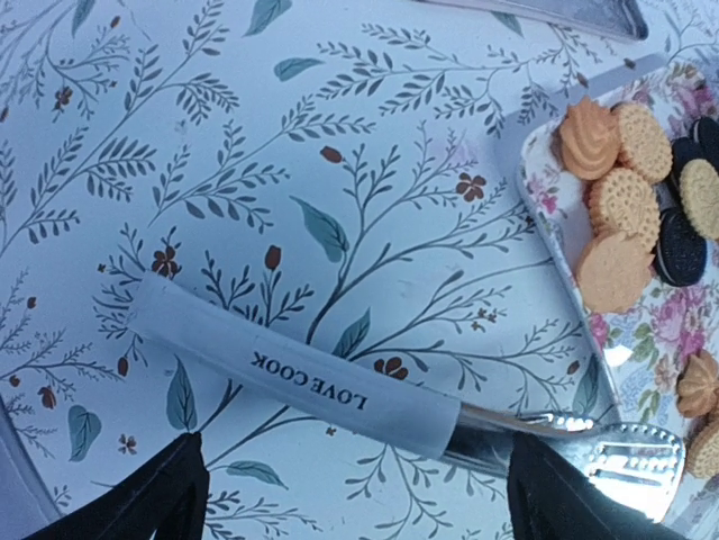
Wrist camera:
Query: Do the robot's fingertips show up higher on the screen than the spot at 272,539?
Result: Yes
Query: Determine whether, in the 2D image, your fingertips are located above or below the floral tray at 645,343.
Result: Below
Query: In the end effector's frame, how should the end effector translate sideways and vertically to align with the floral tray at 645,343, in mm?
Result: 159mm right, then 24mm down
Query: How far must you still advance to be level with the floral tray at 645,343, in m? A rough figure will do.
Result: Roughly 0.07m
